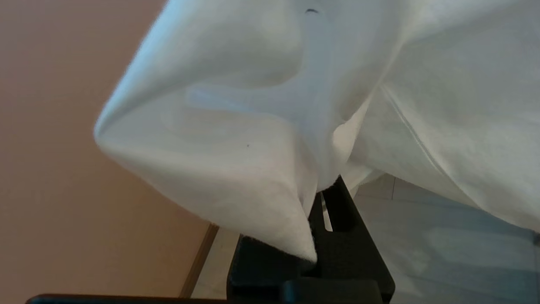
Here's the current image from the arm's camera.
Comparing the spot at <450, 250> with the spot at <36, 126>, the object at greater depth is the spot at <450, 250>.
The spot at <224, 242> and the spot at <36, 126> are 62.2 cm apart.
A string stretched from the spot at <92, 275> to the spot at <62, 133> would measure 33.1 cm.
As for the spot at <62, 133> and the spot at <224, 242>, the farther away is the spot at <224, 242>.
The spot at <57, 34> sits 57.4 cm from the camera.
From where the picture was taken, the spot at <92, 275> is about 65.6 cm away.
